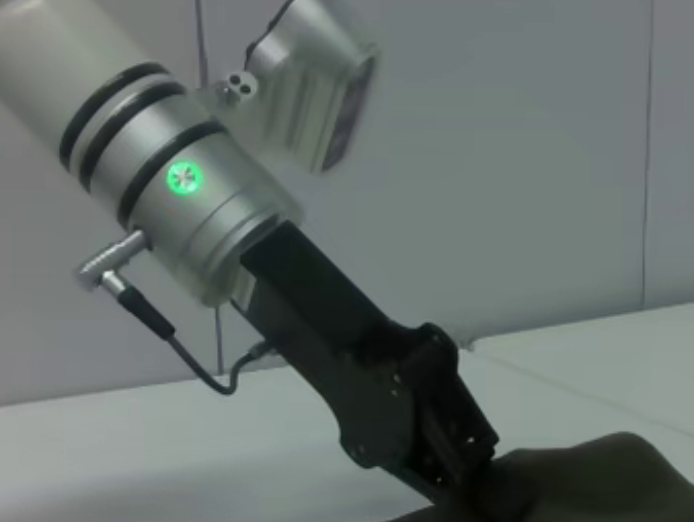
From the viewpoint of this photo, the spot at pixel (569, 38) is 985 millimeters away.
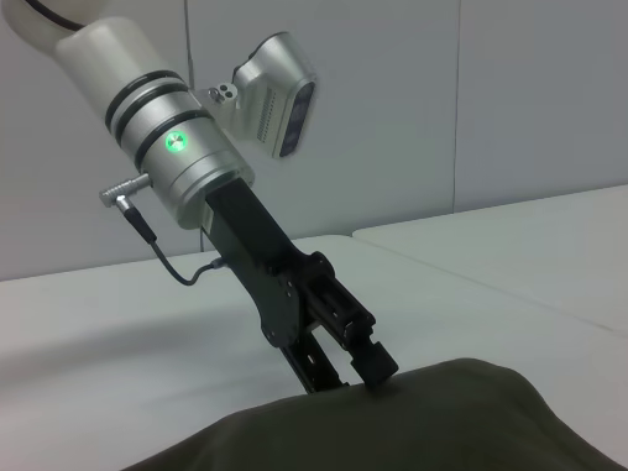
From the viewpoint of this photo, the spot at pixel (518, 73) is 1085 millimeters away.
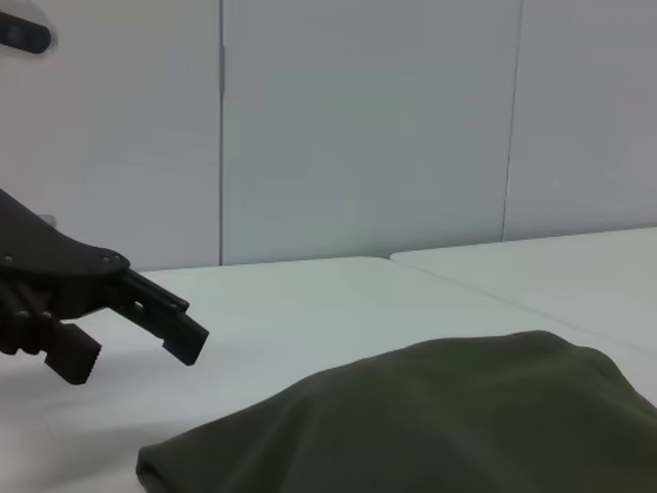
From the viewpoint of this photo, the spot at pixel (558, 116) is 1072 millimeters away.
